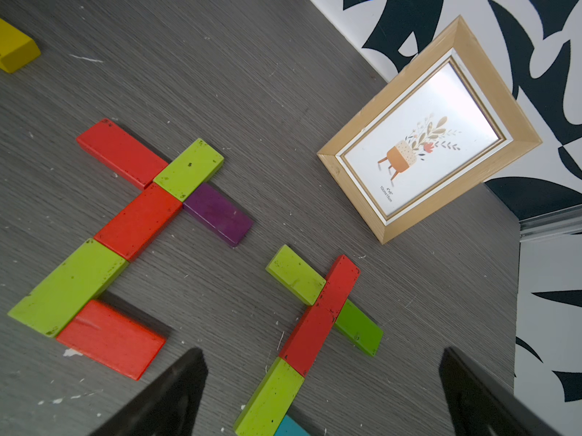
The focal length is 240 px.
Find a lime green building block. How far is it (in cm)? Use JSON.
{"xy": [259, 420], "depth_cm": 20.1}
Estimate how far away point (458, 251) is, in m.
0.413
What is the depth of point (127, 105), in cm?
23.9
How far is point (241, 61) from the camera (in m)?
0.315
